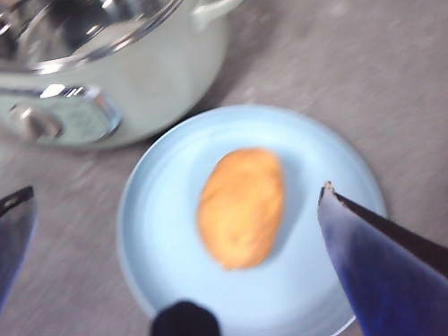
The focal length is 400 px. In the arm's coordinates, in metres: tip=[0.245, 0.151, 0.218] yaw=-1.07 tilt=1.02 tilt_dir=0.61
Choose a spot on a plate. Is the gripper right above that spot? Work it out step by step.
Plate: at (254, 309)
Where the gripper would land: (225, 321)
Error right in the image ~ 0.022 m
Error up in the image ~ 0.007 m
Image right, in the arm's axes = (cos(yaw), sin(yaw)) = (cos(-1.07), sin(-1.07)) = (0.480, -0.877)
Image up, in the arm's axes = (-sin(yaw), cos(yaw)) = (0.877, 0.480)
Move = error right * image right + error up * image up = 0.022 * (0.480, -0.877) + 0.007 * (0.877, 0.480) = (0.017, -0.016) m
Goal = tip + move = (0.245, 0.151) + (0.017, -0.016) = (0.262, 0.135) m
Distance to move = sqrt(0.017**2 + (-0.016)**2) = 0.023 m
Lined up (within 0.02 m)? 0.023 >= 0.02, so no
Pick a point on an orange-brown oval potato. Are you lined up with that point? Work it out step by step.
Orange-brown oval potato: at (240, 210)
Where the gripper would land: (225, 321)
Error right in the image ~ 0.020 m
Error up in the image ~ 0.059 m
Image right, in the arm's axes = (cos(yaw), sin(yaw)) = (cos(-1.07), sin(-1.07)) = (0.480, -0.877)
Image up, in the arm's axes = (-sin(yaw), cos(yaw)) = (0.877, 0.480)
Move = error right * image right + error up * image up = 0.020 * (0.480, -0.877) + 0.059 * (0.877, 0.480) = (0.061, 0.011) m
Goal = tip + move = (0.245, 0.151) + (0.061, 0.011) = (0.306, 0.162) m
Distance to move = sqrt(0.061**2 + 0.011**2) = 0.062 m
Lined up (within 0.02 m)? 0.062 >= 0.02, so no
